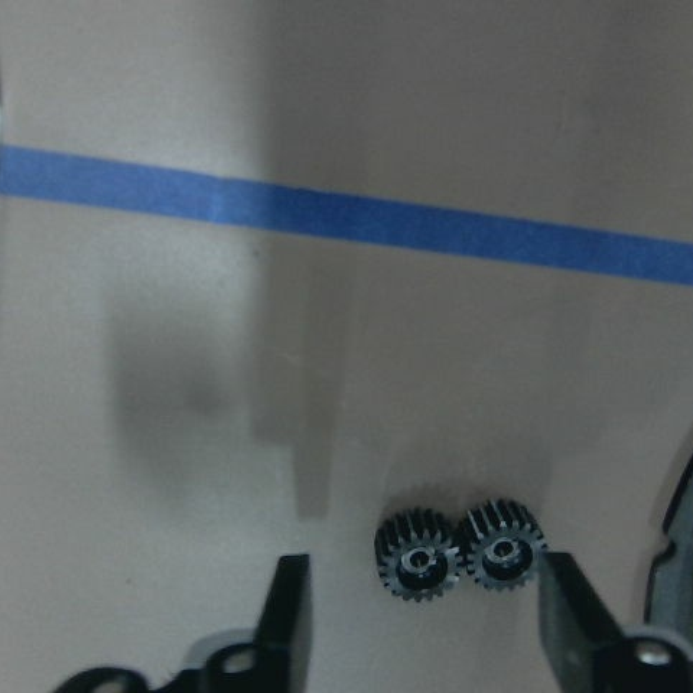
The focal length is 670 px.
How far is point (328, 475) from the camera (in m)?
0.168
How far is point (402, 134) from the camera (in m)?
0.142
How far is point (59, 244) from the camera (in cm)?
14.2
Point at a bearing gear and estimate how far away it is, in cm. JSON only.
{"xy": [415, 542], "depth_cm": 16.7}
